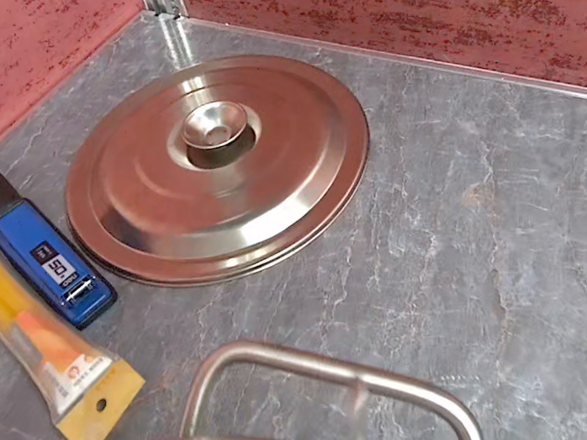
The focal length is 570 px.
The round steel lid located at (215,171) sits 0.47 meters from the camera.
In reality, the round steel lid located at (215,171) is 0.26 meters wide.
